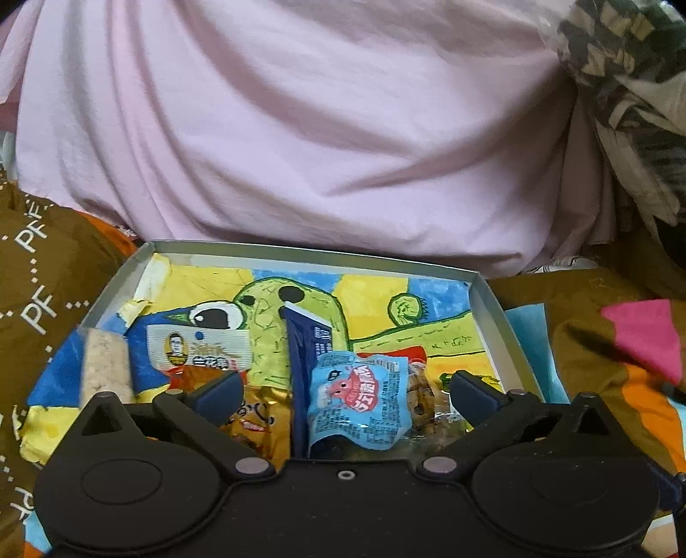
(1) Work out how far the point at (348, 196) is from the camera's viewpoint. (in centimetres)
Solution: 31.0 centimetres
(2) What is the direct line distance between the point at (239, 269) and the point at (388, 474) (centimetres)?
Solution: 28.4 centimetres
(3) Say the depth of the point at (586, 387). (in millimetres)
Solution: 190 millimetres
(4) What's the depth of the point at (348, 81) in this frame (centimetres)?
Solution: 28.0 centimetres
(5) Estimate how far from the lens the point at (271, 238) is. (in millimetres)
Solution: 315 millimetres
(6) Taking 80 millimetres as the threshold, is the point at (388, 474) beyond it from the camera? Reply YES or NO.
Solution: NO
